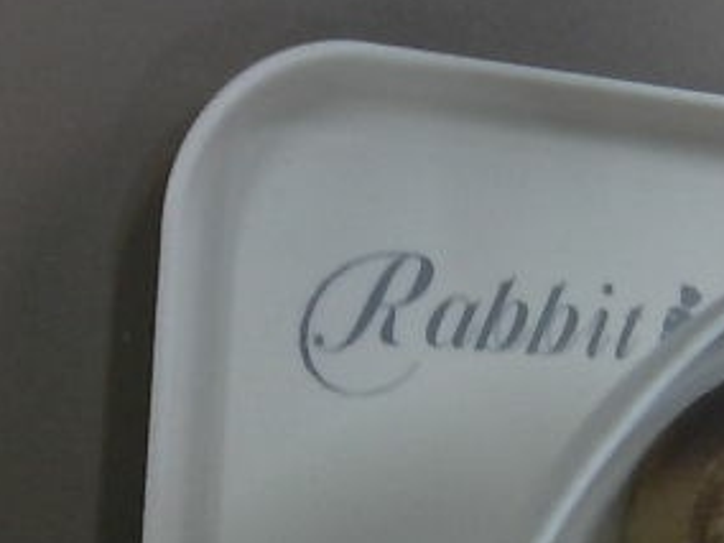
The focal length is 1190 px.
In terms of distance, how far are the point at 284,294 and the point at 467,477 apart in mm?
52

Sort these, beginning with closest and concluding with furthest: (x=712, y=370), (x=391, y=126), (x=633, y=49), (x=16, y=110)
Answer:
(x=712, y=370)
(x=16, y=110)
(x=391, y=126)
(x=633, y=49)

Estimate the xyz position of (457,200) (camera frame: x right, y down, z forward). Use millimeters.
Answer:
(18, -14, 231)

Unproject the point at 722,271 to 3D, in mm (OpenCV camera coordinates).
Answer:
(76, 0, 253)

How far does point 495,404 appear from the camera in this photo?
233 millimetres

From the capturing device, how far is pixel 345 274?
222 millimetres

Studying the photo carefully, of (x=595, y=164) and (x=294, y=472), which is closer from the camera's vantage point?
(x=294, y=472)

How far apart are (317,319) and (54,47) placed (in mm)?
67

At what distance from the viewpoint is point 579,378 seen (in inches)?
9.44

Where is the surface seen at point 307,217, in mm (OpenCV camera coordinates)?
(-10, -10, 220)

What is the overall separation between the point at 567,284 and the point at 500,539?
5.2 cm

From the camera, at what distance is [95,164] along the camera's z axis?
0.207 metres

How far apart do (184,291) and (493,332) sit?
6.2 cm

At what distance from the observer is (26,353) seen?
0.201 m

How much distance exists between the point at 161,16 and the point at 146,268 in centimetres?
4.5

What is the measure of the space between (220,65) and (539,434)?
0.311 ft

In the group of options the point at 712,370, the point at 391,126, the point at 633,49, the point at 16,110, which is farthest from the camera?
the point at 633,49

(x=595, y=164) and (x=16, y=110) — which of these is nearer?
(x=16, y=110)

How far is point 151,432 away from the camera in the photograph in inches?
8.16

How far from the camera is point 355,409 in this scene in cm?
22.2

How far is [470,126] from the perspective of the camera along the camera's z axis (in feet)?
0.762

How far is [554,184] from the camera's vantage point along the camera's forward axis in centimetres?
23.9

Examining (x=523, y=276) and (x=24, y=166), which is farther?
(x=523, y=276)
